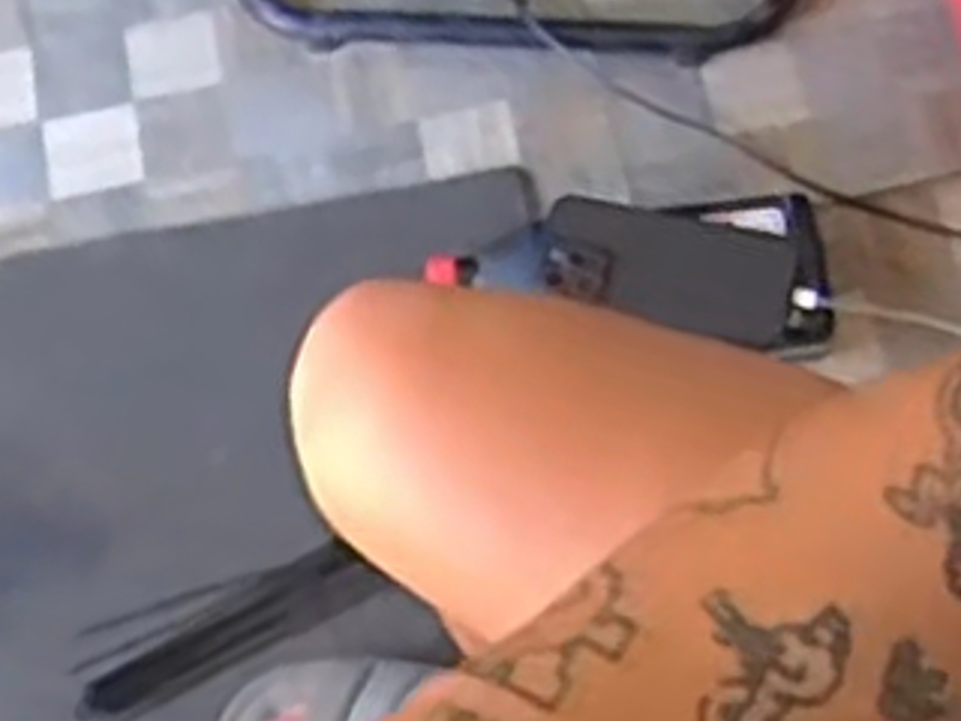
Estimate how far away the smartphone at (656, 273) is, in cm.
124.3
